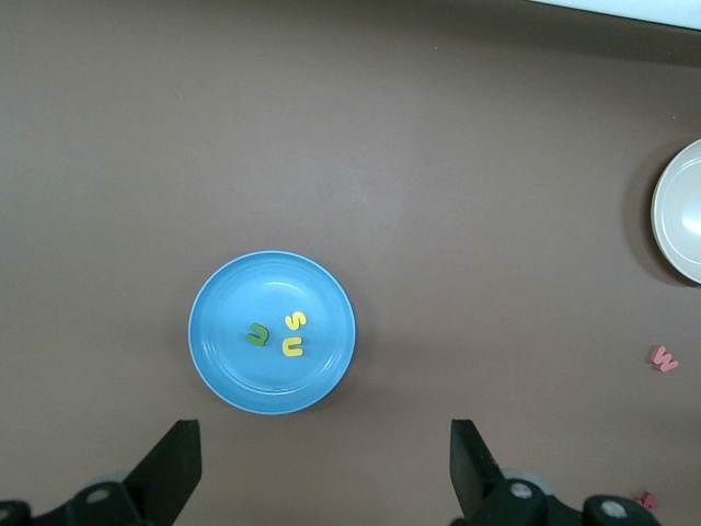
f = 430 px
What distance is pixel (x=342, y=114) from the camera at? about 52.8 centimeters
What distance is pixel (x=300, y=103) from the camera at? about 52.4 centimeters
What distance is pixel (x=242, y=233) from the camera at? about 52.6 centimeters
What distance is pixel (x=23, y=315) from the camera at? about 51.4 centimeters
